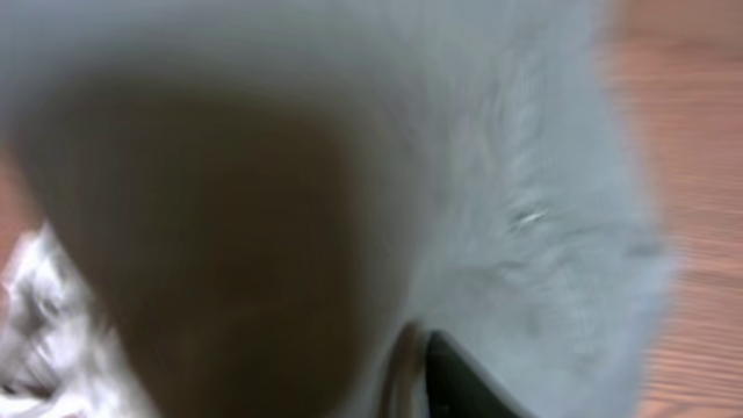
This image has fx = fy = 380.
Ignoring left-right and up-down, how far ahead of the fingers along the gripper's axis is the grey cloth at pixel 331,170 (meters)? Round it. ~0.19m
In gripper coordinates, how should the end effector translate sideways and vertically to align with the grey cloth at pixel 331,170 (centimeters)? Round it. left 3cm; down 2cm
